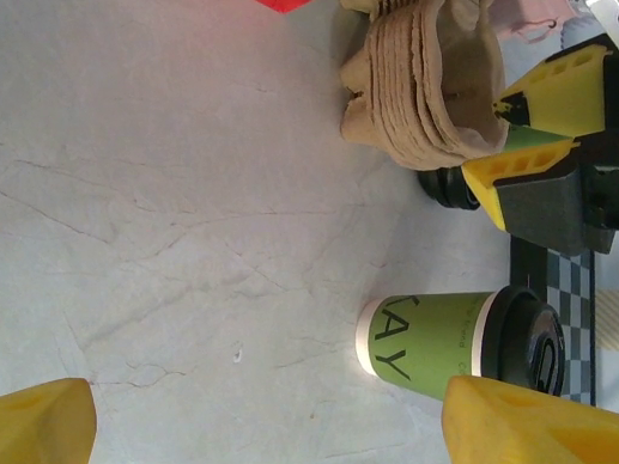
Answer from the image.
Which border of the frame, right or left, lies nearest the black lid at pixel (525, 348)? right
If the wrist camera rolled 180 degrees about its lens axis, on which side of the olive-green paper coffee cup would the black lid appear, left or right? left
Which way should I slide the crop box to centre the olive-green paper coffee cup, left or right? right
